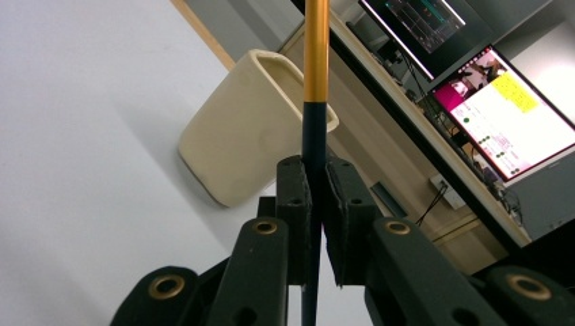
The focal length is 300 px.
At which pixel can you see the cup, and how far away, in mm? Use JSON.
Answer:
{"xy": [250, 129], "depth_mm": 209}

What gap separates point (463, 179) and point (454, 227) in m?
0.338

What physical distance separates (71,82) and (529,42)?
393.9cm

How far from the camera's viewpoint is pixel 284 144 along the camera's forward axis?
0.203 m

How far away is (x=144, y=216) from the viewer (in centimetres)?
19.2

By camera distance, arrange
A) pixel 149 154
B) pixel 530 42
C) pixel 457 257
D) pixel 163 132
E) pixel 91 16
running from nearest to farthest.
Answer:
pixel 149 154, pixel 163 132, pixel 91 16, pixel 457 257, pixel 530 42

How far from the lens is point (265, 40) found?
145.4cm

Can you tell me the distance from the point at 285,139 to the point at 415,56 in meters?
1.646

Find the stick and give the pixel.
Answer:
(315, 82)

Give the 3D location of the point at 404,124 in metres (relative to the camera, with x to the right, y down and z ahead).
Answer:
(0.406, -0.132, 1.014)

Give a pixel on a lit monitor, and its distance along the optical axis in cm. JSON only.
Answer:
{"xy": [509, 110], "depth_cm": 141.0}

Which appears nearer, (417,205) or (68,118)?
(68,118)

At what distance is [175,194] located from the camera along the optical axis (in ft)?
0.724

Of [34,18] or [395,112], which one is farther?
[395,112]

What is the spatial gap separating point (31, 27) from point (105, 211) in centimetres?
16.4

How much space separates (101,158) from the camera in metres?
0.196

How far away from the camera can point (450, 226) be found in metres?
1.293

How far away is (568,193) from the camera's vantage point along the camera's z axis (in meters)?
1.896

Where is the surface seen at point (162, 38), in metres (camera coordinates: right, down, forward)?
(-0.150, -0.149, 0.353)

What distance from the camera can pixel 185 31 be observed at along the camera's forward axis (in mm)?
409
